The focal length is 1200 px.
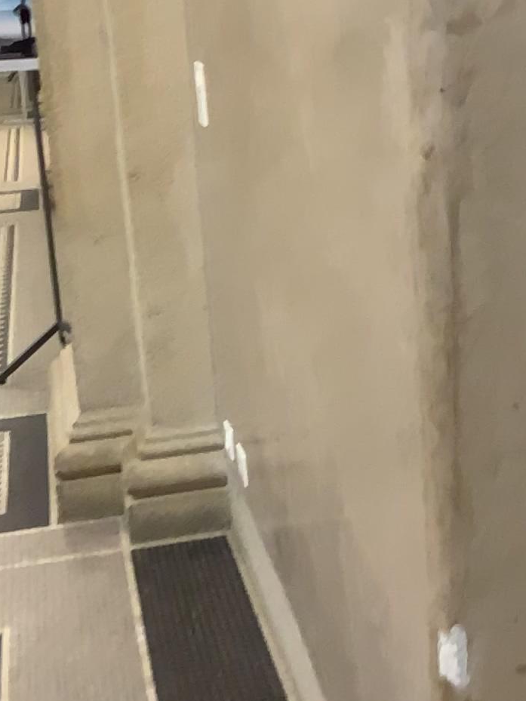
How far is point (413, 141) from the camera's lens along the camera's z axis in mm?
1185

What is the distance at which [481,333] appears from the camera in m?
1.23

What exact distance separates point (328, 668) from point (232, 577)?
942 millimetres

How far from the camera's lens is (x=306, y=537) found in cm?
210

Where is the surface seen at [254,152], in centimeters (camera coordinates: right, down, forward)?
(-1, -35, 210)

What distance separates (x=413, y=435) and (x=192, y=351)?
6.00ft

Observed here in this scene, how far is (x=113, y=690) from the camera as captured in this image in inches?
101

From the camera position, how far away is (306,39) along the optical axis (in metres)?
1.61

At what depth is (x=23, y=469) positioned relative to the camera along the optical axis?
3.64 m

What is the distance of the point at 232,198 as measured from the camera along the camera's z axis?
2395 millimetres

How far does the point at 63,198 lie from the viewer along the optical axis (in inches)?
126

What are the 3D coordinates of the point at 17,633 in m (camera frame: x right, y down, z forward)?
(-0.56, 0.65, 2.79)

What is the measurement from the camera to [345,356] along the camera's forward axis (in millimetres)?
1610

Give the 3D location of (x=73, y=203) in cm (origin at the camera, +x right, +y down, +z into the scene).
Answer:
(-50, -39, 317)
